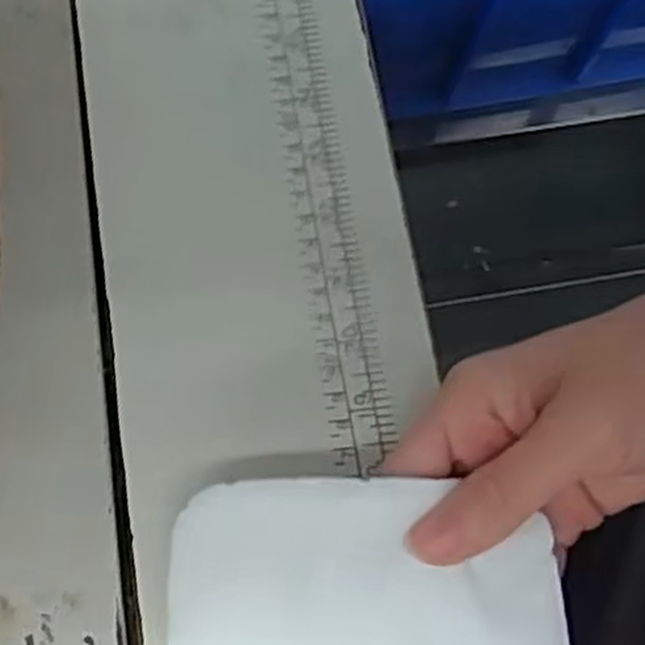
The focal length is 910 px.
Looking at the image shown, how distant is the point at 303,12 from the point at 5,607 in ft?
0.822

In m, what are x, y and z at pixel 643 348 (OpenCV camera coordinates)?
(0.085, 0.007, 0.258)

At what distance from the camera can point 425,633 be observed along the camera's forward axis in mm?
262

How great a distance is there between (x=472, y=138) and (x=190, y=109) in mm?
356

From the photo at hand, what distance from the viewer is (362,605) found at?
26.1 cm

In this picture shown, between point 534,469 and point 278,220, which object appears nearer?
point 534,469

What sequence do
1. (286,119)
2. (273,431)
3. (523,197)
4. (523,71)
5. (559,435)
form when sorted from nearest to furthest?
(559,435), (273,431), (286,119), (523,71), (523,197)

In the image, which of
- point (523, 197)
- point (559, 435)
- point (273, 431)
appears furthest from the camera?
point (523, 197)

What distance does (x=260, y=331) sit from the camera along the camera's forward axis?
323 mm

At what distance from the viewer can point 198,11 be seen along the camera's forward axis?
36.0cm

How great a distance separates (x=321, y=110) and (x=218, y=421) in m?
0.129

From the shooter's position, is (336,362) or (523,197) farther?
(523,197)

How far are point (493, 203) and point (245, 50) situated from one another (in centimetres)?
85.7

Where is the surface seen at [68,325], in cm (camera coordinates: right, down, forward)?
(-9.1, 0.1, 31.7)

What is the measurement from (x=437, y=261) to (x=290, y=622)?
96.3 cm

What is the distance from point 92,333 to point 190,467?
0.198ft

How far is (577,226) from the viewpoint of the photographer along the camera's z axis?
1.220m

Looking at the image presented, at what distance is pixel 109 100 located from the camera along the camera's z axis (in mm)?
336

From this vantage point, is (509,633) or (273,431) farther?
(273,431)

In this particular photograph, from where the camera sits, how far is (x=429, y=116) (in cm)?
64.0

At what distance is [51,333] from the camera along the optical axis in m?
0.315

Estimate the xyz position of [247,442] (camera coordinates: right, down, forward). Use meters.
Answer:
(-0.026, 0.041, 0.308)

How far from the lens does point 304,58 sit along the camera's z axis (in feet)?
1.187
